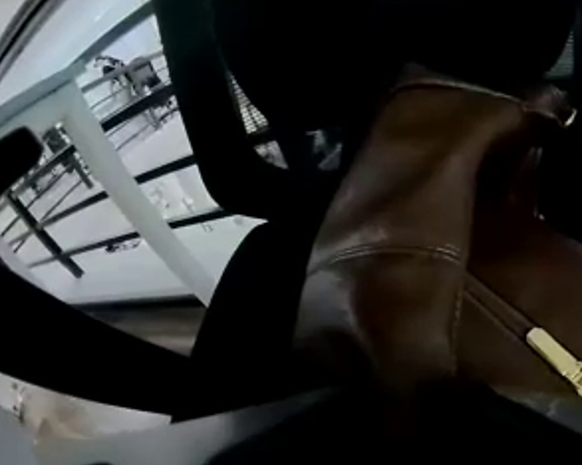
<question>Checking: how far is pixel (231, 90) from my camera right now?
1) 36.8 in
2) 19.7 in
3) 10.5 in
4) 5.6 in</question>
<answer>3)</answer>
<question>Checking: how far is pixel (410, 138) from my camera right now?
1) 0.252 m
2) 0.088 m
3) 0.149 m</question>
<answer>3)</answer>
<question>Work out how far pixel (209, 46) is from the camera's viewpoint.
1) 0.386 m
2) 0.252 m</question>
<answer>2)</answer>
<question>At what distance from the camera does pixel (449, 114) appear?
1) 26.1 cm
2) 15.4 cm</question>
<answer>2)</answer>
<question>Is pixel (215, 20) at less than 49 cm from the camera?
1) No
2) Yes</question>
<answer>2)</answer>
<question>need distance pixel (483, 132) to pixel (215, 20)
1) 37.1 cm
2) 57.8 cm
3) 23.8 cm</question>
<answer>3)</answer>
